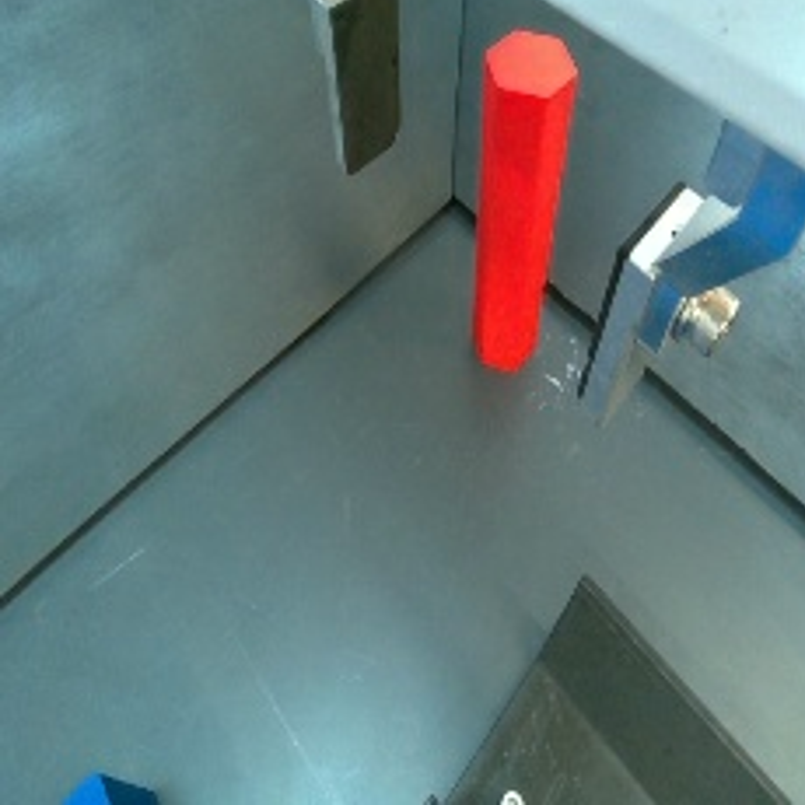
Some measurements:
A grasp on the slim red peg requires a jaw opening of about 3.9cm.
